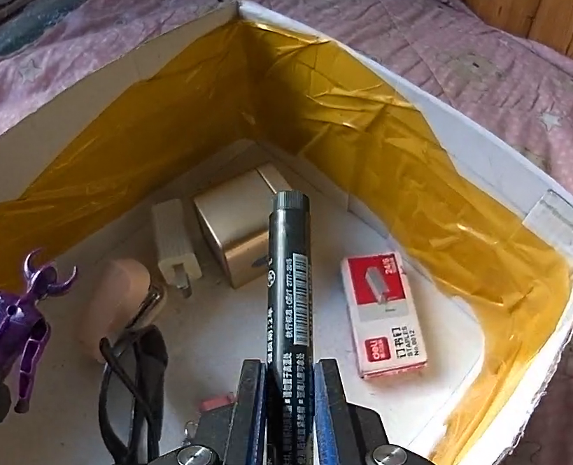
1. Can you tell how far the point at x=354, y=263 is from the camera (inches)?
9.8
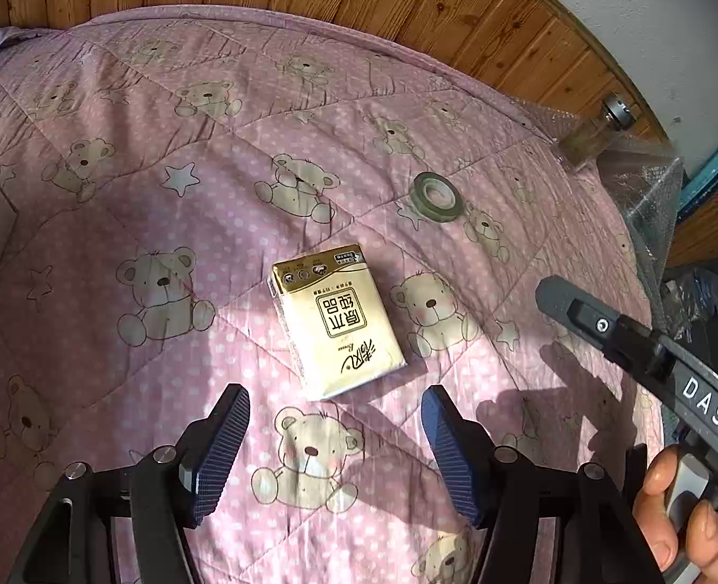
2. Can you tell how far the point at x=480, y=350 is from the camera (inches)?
8.7
